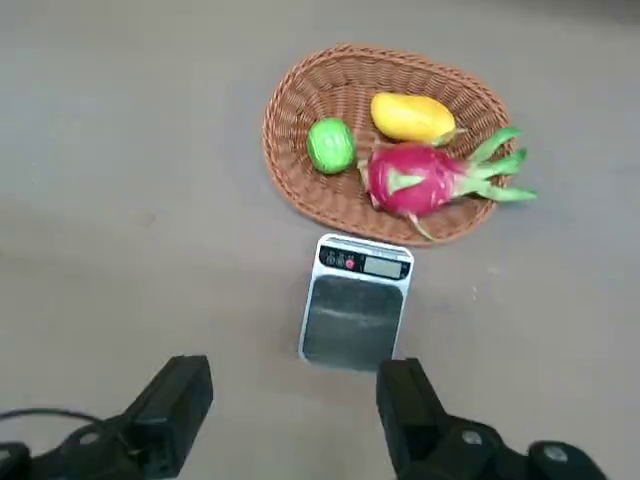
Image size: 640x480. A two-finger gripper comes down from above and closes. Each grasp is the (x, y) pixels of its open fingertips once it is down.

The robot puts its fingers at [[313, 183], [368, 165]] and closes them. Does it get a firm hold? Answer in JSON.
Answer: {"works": false, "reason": "slips"}

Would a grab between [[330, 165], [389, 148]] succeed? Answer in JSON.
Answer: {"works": false, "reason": "finger_hits_object"}

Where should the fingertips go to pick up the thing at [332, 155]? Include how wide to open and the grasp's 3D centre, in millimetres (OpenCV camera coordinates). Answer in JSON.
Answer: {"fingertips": [[301, 151], [361, 143]], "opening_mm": 86, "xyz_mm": [12, -137, 548]}

